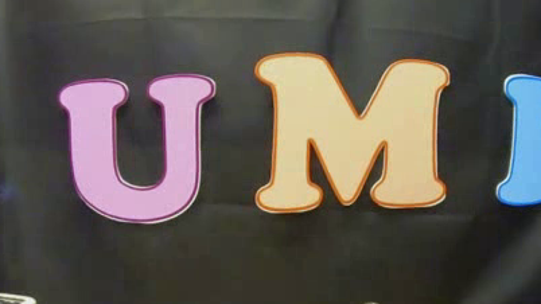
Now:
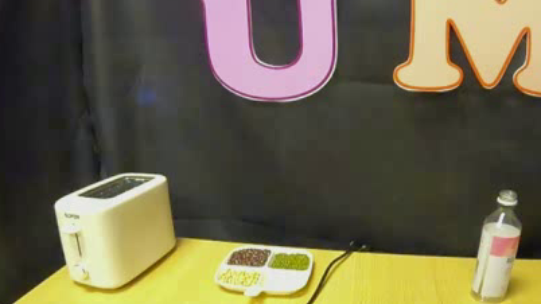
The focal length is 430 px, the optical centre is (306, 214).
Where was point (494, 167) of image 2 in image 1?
[356, 275]
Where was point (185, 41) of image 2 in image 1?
[50, 153]
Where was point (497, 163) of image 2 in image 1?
[359, 271]
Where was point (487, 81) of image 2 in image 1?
[346, 198]
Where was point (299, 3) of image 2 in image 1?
[164, 121]
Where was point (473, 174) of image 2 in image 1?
[336, 283]
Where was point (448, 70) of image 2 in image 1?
[308, 190]
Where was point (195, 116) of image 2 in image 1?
[61, 234]
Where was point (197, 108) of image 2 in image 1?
[62, 226]
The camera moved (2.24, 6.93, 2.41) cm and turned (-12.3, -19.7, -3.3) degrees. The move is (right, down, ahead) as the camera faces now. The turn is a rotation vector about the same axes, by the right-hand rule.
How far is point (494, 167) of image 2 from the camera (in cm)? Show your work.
Match in image 1: (356, 275)
Lens distortion: too large to triangulate
Depth by eye ≈ 68.6 cm
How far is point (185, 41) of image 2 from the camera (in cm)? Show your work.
Match in image 1: (50, 153)
Lens distortion: too large to triangulate
Depth by eye ≈ 75.4 cm
